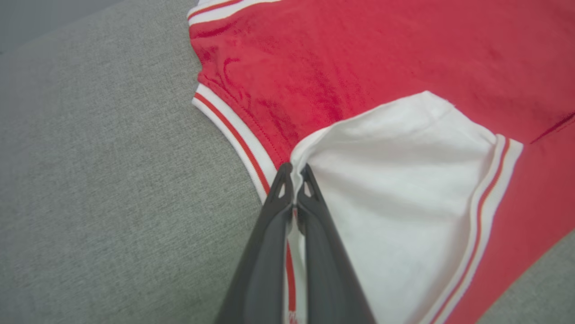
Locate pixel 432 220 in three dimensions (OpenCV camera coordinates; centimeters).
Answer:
(8.2, 3.8, 12.3)

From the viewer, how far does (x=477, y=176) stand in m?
0.129

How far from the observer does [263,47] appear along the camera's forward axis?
0.546 ft

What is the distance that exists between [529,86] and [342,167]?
0.167 m

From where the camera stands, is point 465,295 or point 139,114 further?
point 139,114

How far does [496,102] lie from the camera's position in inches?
5.95

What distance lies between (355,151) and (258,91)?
0.074 meters

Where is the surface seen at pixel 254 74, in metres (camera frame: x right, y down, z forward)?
(-0.023, -0.056, 0.152)

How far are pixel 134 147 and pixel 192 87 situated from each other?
0.186 ft

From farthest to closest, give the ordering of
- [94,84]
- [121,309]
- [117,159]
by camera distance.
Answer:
[94,84] → [117,159] → [121,309]

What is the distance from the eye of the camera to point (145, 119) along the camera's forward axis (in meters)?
0.149

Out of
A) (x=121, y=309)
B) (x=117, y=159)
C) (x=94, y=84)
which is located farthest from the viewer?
(x=94, y=84)

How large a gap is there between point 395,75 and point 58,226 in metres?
0.243

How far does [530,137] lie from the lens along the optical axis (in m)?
0.141

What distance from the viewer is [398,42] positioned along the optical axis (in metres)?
0.169

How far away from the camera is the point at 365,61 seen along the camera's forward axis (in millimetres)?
162

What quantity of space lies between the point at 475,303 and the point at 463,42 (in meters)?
0.185

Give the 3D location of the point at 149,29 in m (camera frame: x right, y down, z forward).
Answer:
(-0.118, -0.107, 0.182)

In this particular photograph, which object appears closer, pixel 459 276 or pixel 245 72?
pixel 459 276

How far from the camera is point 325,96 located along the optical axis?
15.0 cm

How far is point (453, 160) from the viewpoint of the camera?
0.430ft

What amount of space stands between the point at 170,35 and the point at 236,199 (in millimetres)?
149

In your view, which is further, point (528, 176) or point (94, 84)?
point (94, 84)
